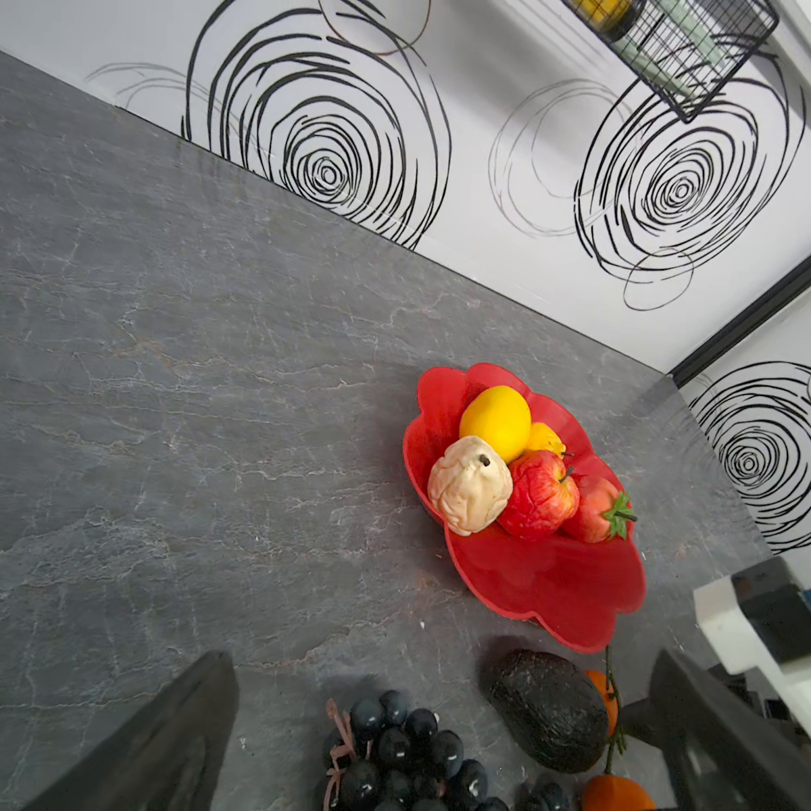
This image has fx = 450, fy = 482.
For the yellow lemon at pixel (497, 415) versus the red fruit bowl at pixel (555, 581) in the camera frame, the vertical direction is up.
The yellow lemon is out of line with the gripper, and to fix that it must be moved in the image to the left.
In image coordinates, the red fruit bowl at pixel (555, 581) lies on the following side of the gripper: right.
